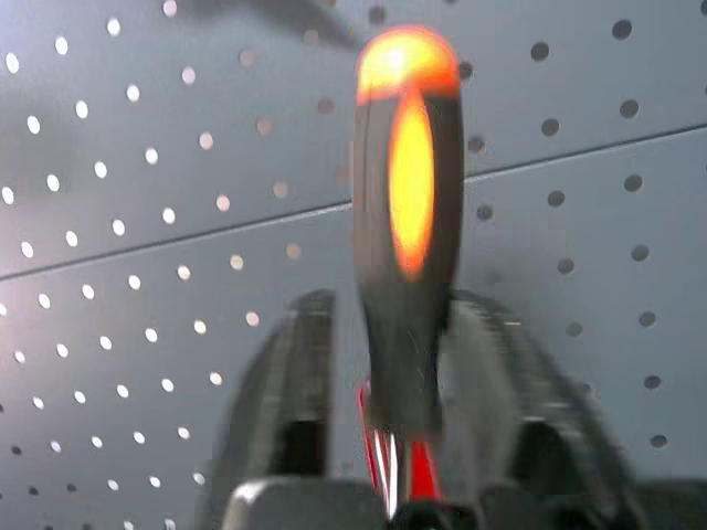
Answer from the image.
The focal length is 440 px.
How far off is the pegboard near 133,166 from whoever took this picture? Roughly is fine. 19 centimetres
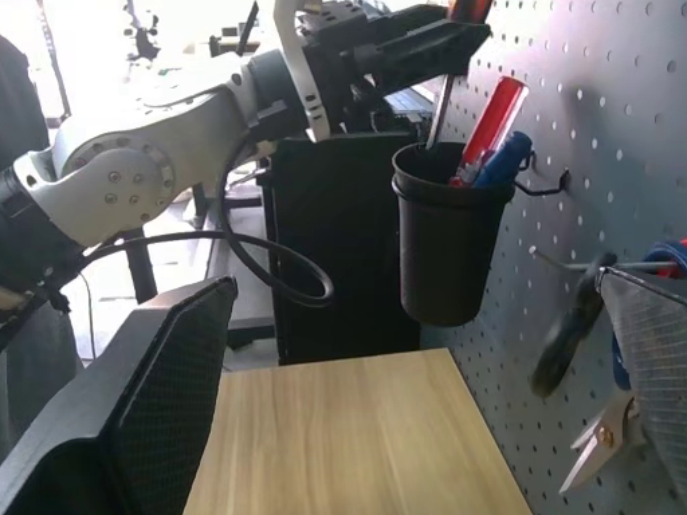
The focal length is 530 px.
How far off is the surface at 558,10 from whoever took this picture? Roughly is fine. 33 centimetres
